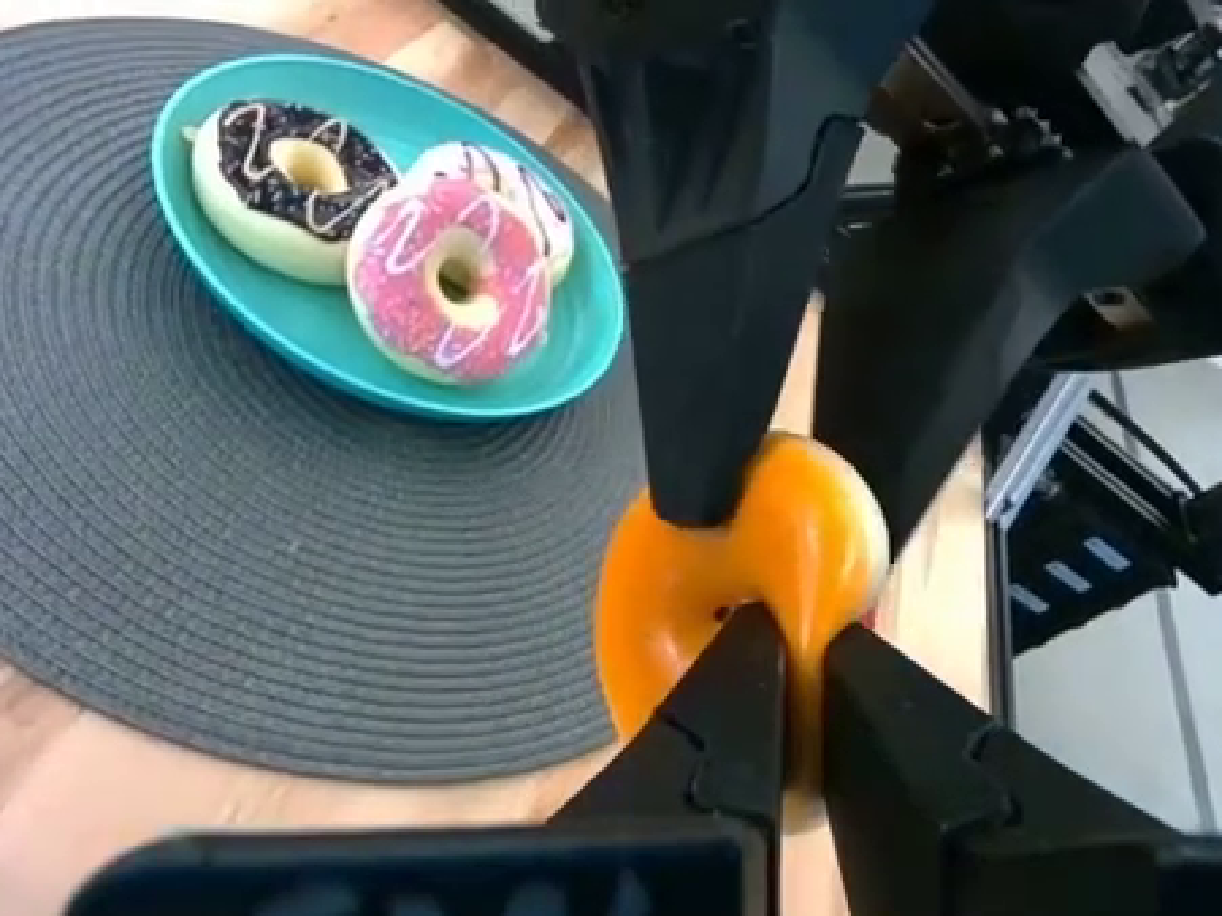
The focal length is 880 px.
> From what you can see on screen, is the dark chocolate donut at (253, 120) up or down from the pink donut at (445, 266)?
Up
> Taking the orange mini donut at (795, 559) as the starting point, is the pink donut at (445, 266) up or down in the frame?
Up
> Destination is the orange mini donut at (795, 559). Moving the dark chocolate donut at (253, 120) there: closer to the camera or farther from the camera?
Closer
